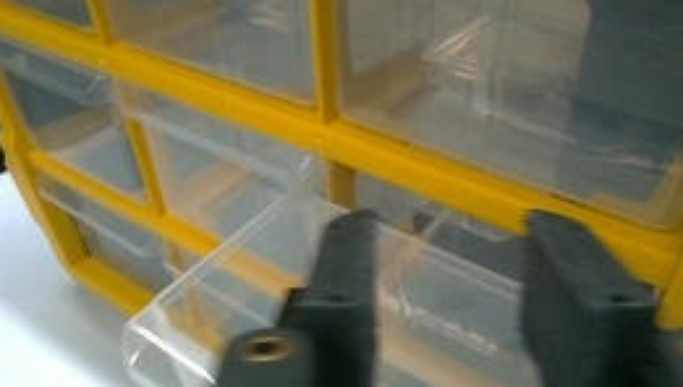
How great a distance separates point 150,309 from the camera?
0.16 m

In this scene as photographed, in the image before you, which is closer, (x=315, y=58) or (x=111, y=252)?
(x=315, y=58)

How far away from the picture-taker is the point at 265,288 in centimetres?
18.7

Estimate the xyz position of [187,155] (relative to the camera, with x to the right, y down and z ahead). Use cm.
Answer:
(-7.1, -1.7, 27.4)

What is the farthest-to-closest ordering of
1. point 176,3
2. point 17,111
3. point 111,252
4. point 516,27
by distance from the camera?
point 111,252, point 17,111, point 176,3, point 516,27

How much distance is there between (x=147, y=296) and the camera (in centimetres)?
40.3

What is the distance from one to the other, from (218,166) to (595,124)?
0.17 meters

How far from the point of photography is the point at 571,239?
9.6 centimetres

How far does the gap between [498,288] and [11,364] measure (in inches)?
13.84

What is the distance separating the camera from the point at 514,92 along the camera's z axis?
0.16m

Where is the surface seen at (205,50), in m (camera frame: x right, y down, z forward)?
(-0.052, -0.055, 0.231)

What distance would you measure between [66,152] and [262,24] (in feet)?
0.67

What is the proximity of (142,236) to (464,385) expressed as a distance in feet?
0.67

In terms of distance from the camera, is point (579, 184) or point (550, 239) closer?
point (550, 239)

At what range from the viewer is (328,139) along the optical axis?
0.655ft

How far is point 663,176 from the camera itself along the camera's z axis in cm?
13.9

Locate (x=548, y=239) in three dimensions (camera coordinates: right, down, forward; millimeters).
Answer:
(37, 8, 97)

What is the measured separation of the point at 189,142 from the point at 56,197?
0.18 metres

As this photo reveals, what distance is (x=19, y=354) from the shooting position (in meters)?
0.40

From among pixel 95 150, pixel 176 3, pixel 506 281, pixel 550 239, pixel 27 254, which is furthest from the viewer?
pixel 27 254

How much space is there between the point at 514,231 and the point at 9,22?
27.2 centimetres

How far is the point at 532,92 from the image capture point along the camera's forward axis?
152mm
